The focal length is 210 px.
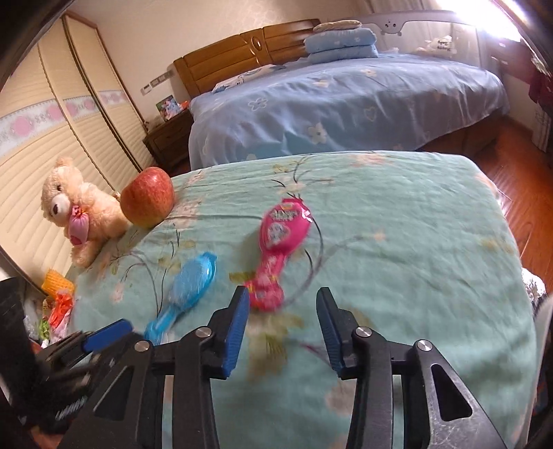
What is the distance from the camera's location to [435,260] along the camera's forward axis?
0.121m

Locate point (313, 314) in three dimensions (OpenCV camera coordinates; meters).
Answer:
(0.021, 0.051, 0.132)

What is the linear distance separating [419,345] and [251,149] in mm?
372

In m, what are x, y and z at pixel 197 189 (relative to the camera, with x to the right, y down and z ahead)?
(-0.125, -0.072, 0.297)

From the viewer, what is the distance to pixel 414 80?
1.260 feet

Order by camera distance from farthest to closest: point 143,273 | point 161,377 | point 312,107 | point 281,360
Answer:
point 312,107 → point 143,273 → point 281,360 → point 161,377

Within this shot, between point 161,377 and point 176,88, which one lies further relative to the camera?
point 176,88

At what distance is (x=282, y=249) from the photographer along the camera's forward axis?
164mm

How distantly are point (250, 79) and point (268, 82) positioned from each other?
33.10 inches

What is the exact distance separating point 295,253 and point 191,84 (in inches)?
91.98

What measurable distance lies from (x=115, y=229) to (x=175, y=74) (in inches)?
88.05

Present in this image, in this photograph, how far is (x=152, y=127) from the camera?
176.7 cm

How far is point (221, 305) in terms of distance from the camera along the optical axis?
0.159 m

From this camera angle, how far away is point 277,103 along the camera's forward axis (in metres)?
0.365

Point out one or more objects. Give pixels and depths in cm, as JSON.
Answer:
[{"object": "pink brush", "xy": [277, 255], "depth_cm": 16.4}]

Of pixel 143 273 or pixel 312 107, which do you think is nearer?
pixel 143 273

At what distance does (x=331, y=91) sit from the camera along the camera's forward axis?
1.219 ft

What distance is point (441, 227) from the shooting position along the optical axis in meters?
0.134
